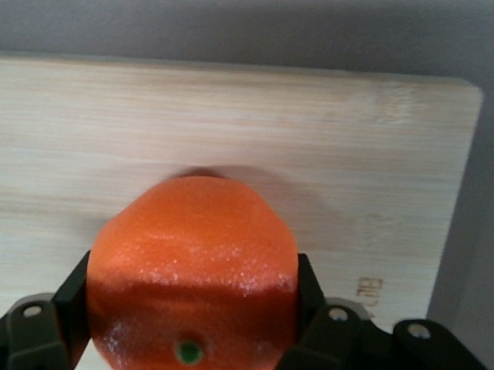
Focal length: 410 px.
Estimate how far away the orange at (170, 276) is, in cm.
12.8
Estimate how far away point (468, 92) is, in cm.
14.8
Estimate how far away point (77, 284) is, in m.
0.129
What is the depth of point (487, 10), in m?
0.151
